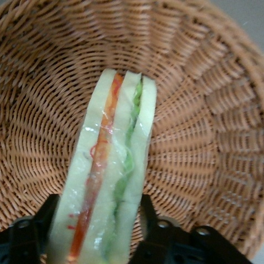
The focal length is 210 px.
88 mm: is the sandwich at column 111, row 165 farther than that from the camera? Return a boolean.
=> true
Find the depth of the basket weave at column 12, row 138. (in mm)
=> 220 mm
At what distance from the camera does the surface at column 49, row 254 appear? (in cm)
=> 11.6 cm
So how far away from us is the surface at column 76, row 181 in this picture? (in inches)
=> 5.1 in
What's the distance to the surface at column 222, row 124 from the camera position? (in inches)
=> 7.8 in
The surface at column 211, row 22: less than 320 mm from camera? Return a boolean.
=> true
